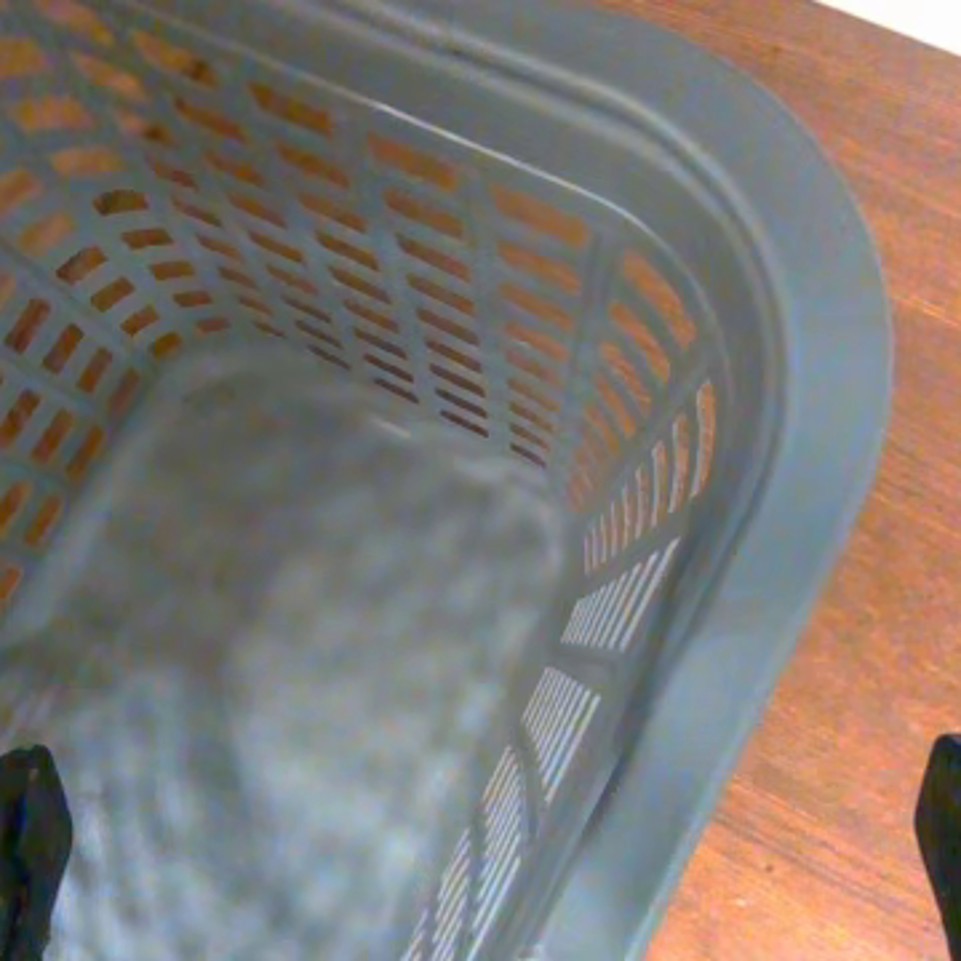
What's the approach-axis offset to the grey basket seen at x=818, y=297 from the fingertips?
~0.073 metres
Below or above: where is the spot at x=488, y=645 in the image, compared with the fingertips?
above
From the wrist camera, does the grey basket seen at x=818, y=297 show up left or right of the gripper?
right
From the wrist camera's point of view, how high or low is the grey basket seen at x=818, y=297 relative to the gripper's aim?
up 0.036 metres
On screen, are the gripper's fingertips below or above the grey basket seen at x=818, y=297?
below
